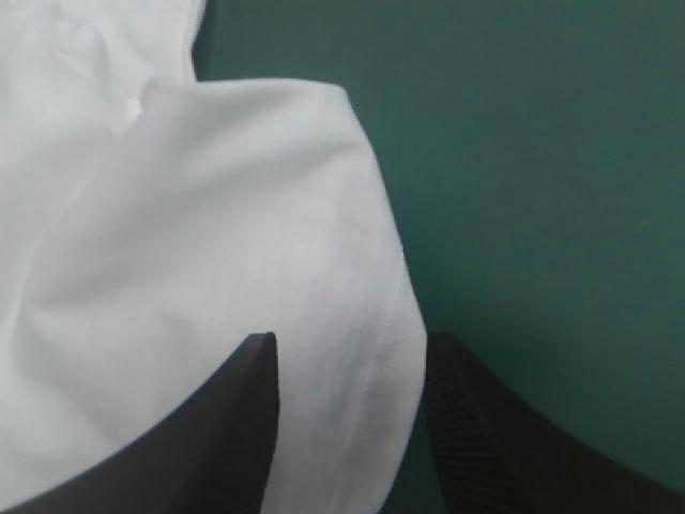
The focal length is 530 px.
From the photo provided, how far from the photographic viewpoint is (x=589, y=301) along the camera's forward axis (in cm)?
15.1

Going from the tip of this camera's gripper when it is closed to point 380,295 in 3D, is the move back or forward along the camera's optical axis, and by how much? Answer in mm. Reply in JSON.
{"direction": "forward", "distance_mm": 31}

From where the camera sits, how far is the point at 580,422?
15.0cm

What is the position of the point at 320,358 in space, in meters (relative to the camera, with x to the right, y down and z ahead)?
(-0.006, 0.036, 0.151)

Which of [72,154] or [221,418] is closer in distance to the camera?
[221,418]

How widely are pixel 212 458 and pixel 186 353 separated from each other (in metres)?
0.088

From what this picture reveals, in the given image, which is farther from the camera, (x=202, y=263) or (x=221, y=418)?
(x=202, y=263)

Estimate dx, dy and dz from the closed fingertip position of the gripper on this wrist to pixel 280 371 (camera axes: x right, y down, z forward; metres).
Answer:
(-0.019, 0.008, 0.030)

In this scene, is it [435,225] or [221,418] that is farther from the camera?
[435,225]

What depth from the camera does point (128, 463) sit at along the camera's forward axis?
7.1 cm

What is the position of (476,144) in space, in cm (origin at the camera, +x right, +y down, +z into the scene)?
(4.0, -2.6, 15.5)

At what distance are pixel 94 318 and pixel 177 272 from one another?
2.8 centimetres

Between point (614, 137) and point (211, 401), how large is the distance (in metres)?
0.130

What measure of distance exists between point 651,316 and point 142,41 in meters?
0.170

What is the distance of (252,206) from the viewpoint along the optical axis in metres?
0.161

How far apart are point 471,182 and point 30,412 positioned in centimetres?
14.8

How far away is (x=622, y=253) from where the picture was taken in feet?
0.493

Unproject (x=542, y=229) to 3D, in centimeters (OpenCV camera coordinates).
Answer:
(5.8, -0.1, 15.3)

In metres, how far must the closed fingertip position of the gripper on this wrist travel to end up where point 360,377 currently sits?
0.032

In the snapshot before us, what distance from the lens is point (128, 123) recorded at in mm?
165

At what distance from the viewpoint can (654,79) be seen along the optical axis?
0.152m

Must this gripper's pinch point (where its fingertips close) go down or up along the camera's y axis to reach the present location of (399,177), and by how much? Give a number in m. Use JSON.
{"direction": "up", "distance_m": 0.048}

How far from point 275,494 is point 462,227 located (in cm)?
9.3

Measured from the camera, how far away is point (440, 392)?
0.343 feet

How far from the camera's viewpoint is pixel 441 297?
15.5 centimetres
